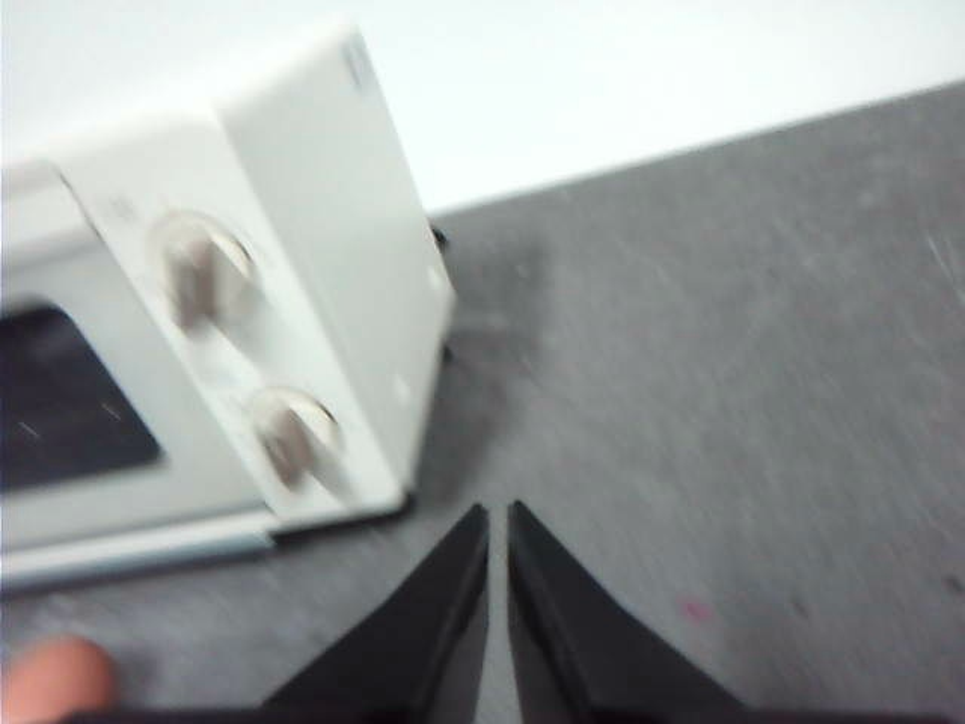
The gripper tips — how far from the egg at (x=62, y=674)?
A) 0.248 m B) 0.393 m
A
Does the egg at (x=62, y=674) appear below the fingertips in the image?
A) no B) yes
B
